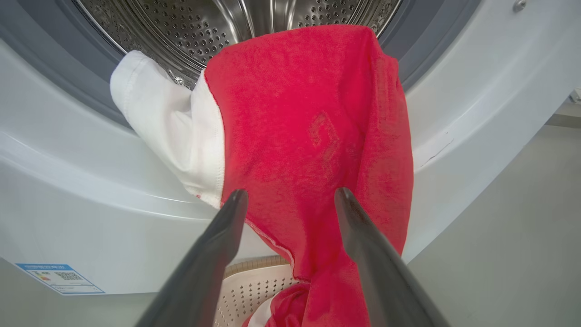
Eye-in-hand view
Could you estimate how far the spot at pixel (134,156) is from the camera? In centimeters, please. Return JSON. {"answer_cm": 22.5}
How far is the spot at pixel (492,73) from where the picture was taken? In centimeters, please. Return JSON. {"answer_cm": 16.7}
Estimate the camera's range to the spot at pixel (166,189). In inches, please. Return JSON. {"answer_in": 9.9}
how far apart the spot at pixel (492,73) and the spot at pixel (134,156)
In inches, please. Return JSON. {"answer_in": 13.2}
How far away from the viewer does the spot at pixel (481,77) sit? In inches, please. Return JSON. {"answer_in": 6.7}
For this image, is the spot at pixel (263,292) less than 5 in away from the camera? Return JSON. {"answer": false}
